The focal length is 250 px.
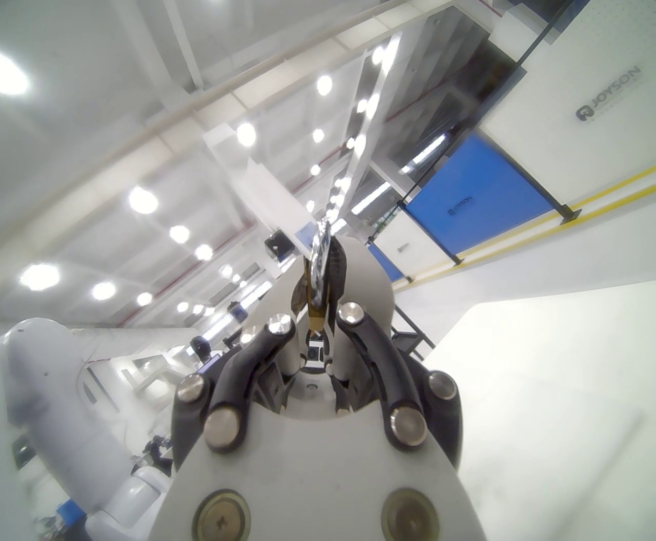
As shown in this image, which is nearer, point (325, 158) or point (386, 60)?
point (386, 60)

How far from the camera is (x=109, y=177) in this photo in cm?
193.4

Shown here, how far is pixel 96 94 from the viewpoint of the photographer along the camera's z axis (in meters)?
1.708

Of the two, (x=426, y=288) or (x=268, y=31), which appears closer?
(x=268, y=31)

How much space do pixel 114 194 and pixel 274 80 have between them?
1.755 m

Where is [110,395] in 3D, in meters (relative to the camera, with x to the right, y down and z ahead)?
(-3.077, 1.969, 3.366)

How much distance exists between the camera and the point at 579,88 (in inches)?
51.90

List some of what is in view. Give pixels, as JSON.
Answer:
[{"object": "brass padlock", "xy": [312, 288]}]

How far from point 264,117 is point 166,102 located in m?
0.979

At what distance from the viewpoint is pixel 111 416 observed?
125.07 inches

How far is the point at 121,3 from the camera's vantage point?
4.622 ft

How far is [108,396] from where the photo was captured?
10.900 ft

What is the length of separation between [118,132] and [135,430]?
3884 millimetres

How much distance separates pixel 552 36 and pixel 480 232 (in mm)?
1762

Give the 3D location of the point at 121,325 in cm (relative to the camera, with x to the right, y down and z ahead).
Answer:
(-331.4, 108.8, 391.3)

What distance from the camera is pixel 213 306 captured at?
545.4cm

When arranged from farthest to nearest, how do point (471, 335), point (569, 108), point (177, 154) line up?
1. point (177, 154)
2. point (569, 108)
3. point (471, 335)

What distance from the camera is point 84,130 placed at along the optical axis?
182.4cm
